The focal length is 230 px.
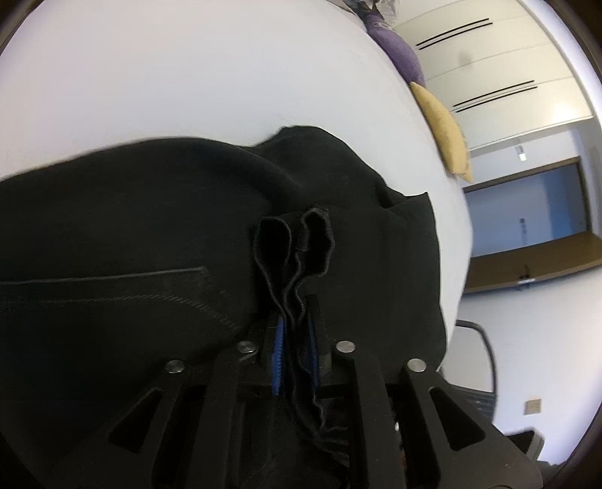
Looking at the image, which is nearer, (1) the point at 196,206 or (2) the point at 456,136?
(1) the point at 196,206

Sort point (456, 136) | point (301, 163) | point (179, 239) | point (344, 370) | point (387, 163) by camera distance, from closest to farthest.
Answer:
point (344, 370) < point (179, 239) < point (301, 163) < point (387, 163) < point (456, 136)

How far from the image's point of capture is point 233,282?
0.11 meters

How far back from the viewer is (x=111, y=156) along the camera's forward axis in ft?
0.24

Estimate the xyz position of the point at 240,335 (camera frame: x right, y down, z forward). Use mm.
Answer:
(-26, 43, 103)

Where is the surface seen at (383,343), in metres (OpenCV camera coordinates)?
(0.073, 0.080, 0.168)

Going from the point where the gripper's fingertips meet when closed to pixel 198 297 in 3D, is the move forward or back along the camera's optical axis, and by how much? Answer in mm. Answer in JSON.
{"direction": "back", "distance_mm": 35}

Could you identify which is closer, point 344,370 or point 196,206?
point 344,370

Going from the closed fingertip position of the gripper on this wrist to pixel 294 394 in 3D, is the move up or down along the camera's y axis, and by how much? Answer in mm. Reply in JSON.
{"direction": "down", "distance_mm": 42}

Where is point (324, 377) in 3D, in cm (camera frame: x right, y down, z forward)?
(0.9, 4.0, 6.3)

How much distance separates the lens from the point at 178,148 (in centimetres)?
9.5

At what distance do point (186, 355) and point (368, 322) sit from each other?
127 millimetres

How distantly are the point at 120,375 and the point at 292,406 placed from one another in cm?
8.7

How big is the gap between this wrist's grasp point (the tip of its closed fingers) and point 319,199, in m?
0.07

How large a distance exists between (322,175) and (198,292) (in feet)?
0.38

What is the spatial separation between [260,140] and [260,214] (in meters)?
0.06

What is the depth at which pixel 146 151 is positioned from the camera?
0.09 m

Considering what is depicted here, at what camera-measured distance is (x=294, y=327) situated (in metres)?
0.11

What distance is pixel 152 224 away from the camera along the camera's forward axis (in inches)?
3.49

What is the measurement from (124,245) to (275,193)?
86 millimetres

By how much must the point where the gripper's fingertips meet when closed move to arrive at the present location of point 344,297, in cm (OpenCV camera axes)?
(3.3, -0.2, 1.4)

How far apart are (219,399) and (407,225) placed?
0.716ft

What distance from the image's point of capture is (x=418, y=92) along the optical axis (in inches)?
28.82

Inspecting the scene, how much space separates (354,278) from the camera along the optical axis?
6.01 inches

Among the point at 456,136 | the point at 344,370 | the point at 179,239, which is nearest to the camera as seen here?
the point at 344,370

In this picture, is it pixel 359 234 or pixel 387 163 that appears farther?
pixel 387 163

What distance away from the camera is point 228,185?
11.5 centimetres
